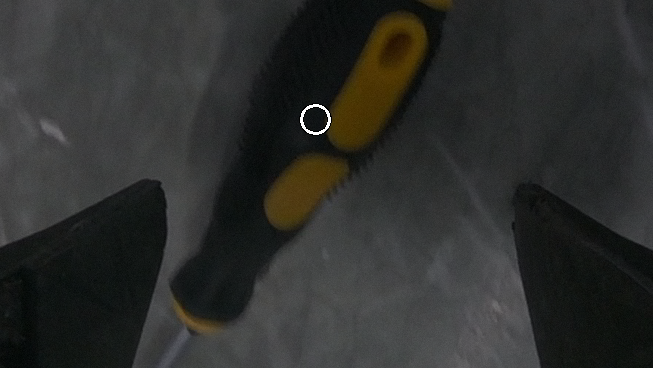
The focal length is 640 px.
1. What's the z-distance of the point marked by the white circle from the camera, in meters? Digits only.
0.125
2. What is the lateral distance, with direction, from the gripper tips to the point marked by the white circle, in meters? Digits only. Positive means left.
+0.003
